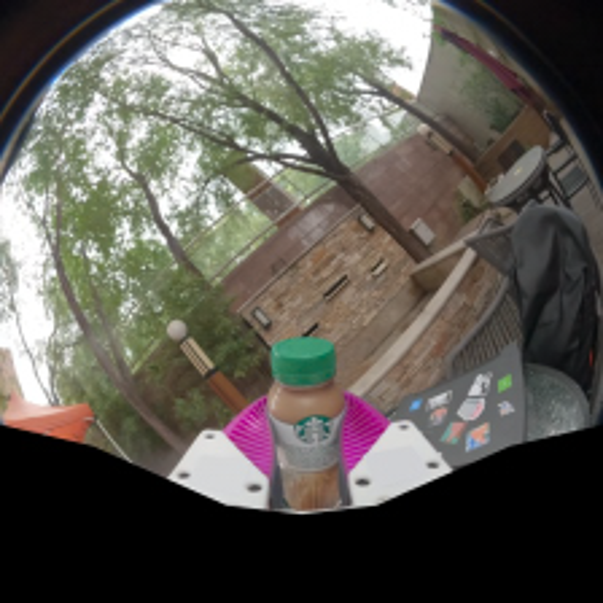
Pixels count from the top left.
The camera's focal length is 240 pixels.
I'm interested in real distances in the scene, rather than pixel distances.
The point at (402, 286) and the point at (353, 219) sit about 1.43 meters from each other.
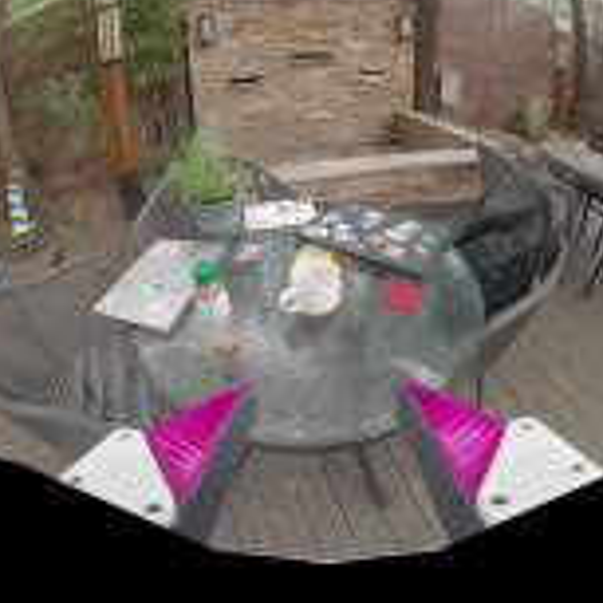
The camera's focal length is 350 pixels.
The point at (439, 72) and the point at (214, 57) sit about 2.95 meters from each other.
